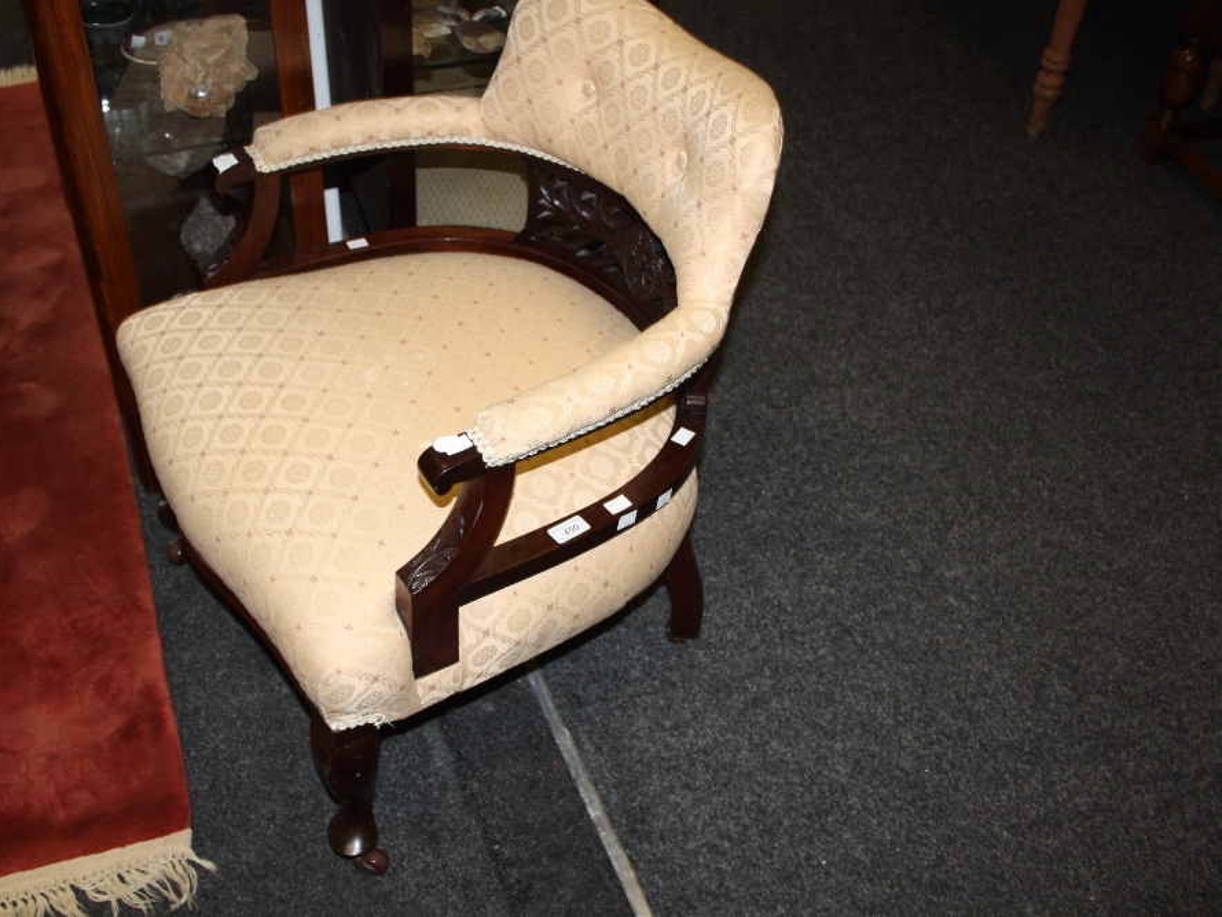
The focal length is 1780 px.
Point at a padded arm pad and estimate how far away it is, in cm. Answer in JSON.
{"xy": [374, 131], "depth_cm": 189.6}
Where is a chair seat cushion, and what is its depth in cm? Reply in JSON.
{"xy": [349, 443], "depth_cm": 175.3}
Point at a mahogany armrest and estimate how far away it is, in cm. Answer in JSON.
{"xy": [528, 553], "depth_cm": 166.8}
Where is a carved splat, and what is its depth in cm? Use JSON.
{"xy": [600, 237], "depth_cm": 192.8}
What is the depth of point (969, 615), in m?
2.17
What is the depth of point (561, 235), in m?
1.99
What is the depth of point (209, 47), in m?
2.13
